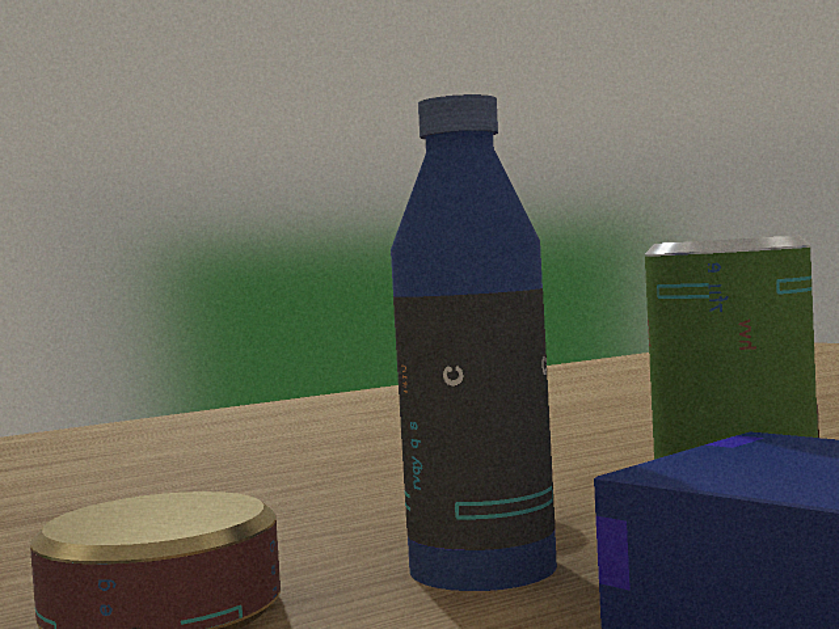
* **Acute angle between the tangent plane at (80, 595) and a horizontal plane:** 90 degrees
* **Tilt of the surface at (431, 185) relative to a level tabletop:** 66 degrees
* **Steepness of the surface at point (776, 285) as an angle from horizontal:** 90 degrees
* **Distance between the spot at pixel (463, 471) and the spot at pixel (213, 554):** 93 mm
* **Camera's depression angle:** 3 degrees
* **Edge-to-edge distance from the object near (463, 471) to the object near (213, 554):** 50 mm
